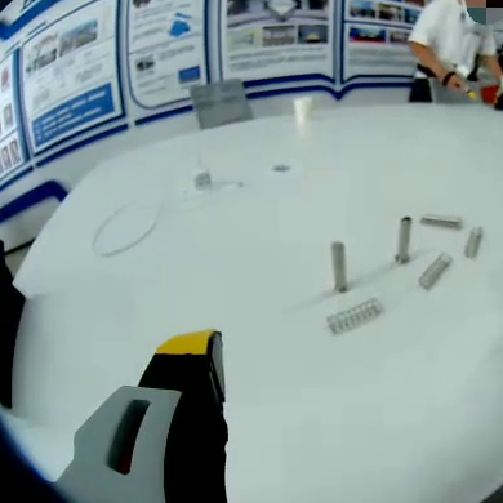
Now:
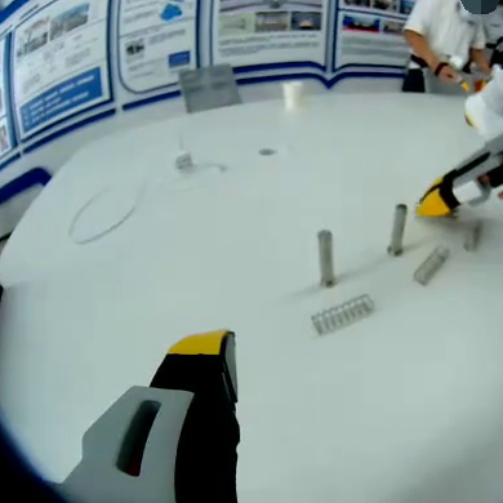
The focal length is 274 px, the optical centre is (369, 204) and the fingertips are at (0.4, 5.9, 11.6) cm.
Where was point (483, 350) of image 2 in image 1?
[485, 347]
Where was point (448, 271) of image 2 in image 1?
[450, 276]
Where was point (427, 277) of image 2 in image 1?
[431, 282]
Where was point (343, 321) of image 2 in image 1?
[354, 322]
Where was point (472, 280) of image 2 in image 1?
[474, 284]
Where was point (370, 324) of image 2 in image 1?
[380, 325]
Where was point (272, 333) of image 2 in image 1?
[290, 334]
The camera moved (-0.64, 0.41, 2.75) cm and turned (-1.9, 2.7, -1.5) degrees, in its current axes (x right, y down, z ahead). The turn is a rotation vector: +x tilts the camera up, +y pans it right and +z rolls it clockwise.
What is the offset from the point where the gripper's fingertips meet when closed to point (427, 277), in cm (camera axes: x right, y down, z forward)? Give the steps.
Match in image 1: (431, 282)
Lens distortion: small
With the camera's turn undone = (431, 282) rotated by (1.9, -2.7, 1.5) degrees = (415, 273)
Shift in x = 415 − 427 = -12 px
Pixels from centre = 415 − 369 = 46 px
Depth = (focal length × move right − pixels from centre × move ahead) ÷ shift = (274 × (-0.64) − 46 × 2.75) ÷ (-12) = (-175.36 − 126.5) ÷ (-12) = -301.86 ÷ (-12) = 25.2 cm
Right of the camera ≈ 5.6 cm
Down from the camera ≈ 7.0 cm
Offset = (right, down, depth) − fingertips = (5.6, 7.0, 25.2) − (0.4, 5.9, 11.6) = (5.2, 1.1, 13.6) cm
Would the fingertips close on that exact spot? no
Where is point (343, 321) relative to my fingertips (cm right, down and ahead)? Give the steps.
Match in image 1: (354, 322)
Lens distortion: too large to triangulate
Depth ≈ 21.3 cm
Right of the camera ≈ -2.2 cm
Down from the camera ≈ 9.7 cm
Offset = (right, down, depth) − fingertips = (-2.2, 9.7, 21.3) − (0.4, 5.9, 11.6) = (-2.6, 3.8, 9.7) cm
Would the fingertips close on that exact spot? no
